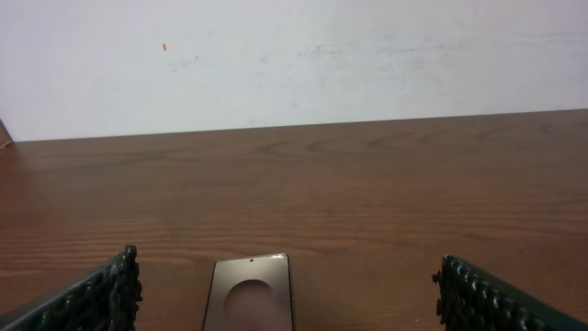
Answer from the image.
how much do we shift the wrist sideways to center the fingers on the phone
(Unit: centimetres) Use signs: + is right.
-4.1

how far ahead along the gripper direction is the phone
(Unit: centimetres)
11.5

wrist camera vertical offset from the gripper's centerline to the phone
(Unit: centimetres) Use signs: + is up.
-16.2

